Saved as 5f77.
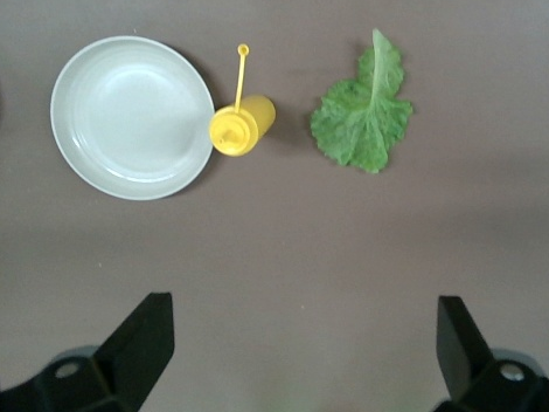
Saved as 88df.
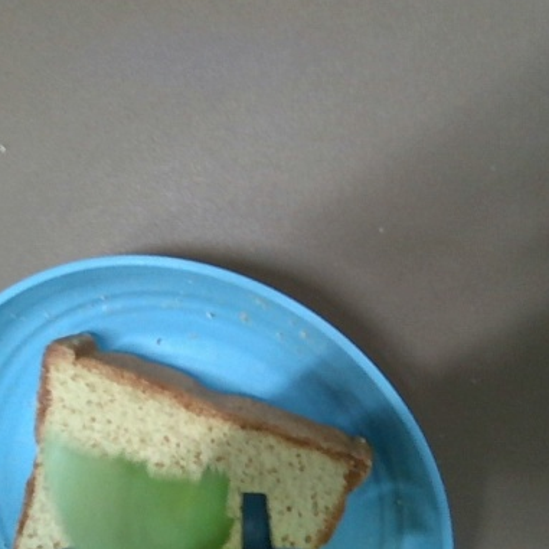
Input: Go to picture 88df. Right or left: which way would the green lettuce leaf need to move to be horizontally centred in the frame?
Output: right
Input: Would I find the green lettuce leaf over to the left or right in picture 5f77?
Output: right
